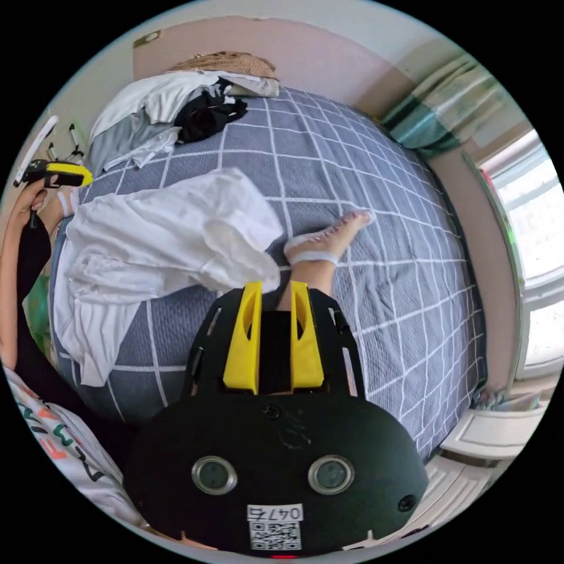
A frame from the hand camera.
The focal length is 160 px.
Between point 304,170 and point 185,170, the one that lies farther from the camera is point 304,170.
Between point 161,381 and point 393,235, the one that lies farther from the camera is point 393,235.
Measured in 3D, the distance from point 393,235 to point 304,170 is 37.3 cm.
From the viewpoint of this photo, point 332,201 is 42.6 cm away.
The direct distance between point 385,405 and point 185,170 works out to 88.7 cm.
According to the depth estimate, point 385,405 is 36.1 cm from the camera.
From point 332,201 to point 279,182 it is 15.7 cm.
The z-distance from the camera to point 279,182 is 39.6 cm.
